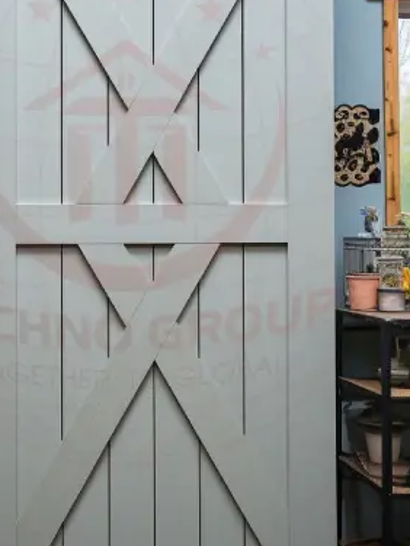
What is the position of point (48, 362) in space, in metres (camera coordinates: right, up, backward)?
(-0.51, -0.29, -2.97)

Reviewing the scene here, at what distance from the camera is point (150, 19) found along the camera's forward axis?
2.95m

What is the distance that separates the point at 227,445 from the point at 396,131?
1377mm

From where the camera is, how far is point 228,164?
3019mm

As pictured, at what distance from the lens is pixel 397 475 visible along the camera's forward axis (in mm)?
3162

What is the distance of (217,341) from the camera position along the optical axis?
10.0ft

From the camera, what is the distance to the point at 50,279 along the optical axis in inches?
116

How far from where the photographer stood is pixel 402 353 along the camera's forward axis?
11.7ft

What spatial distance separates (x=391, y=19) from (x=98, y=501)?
81.5 inches

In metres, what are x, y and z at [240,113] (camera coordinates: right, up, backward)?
(0.12, 0.53, -3.01)

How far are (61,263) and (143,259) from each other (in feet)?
0.87

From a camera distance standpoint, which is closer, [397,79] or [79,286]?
[79,286]

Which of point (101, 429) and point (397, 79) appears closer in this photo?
point (101, 429)

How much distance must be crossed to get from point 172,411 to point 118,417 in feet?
0.59

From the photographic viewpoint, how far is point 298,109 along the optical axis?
302 centimetres

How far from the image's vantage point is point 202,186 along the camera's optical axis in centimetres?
299

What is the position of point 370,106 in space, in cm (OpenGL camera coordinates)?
(63, 64, -353)

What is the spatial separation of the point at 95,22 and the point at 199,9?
1.14 ft

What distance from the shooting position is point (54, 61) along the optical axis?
2.91 m

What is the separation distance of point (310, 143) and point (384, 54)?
2.36 ft

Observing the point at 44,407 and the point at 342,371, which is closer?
the point at 44,407
